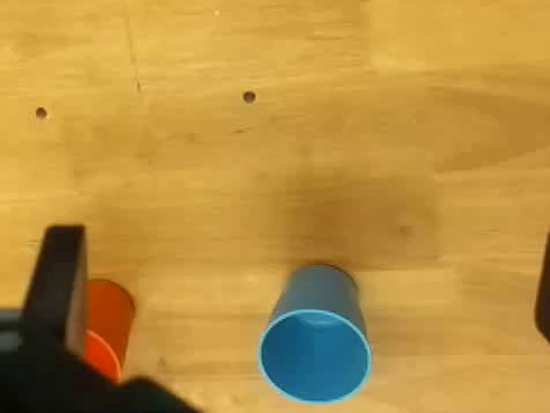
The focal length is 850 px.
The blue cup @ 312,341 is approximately 7.3 cm in width.
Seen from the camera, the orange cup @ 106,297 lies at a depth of 66.3 cm.
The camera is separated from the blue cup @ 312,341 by 64.0 cm.
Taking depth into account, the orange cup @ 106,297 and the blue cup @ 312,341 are 16.1 cm apart.
